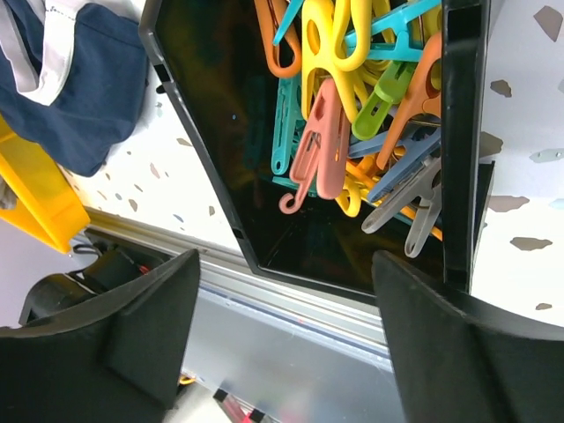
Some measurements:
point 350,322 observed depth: 34.3 cm.
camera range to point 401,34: 13.2 cm.
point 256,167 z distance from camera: 19.1 cm.
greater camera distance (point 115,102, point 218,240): Point 218,240.
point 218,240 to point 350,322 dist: 16.2 cm.
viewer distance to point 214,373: 76.6 cm.
